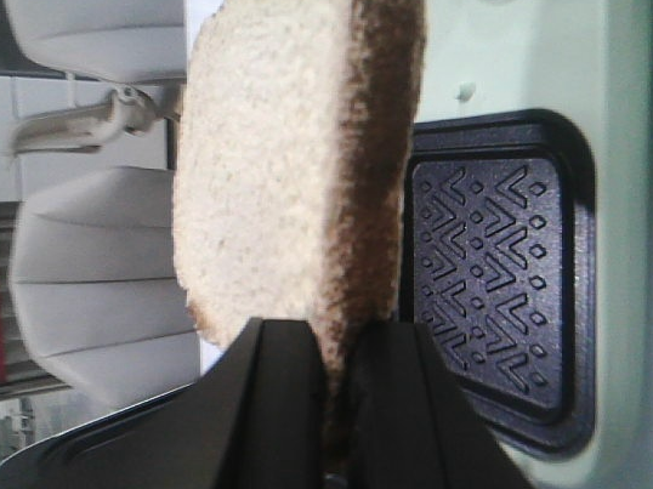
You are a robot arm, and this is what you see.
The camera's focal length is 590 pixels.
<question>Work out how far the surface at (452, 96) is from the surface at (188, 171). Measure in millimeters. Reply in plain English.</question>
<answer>The vector from the surface at (452, 96) to the surface at (188, 171) has a length of 144 millimeters.</answer>
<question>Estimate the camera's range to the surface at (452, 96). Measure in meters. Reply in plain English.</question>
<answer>The surface at (452, 96) has a depth from the camera of 0.268 meters.</answer>
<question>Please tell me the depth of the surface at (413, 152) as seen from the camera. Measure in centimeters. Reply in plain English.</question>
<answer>The range from the camera to the surface at (413, 152) is 29.6 centimeters.</answer>
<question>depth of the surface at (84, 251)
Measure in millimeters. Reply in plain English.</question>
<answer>Measured from the camera, the surface at (84, 251) is 1224 millimeters away.</answer>
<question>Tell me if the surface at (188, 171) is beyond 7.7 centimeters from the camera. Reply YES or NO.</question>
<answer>YES</answer>
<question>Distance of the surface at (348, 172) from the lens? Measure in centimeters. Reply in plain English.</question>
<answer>The surface at (348, 172) sits 10.3 centimeters from the camera.</answer>
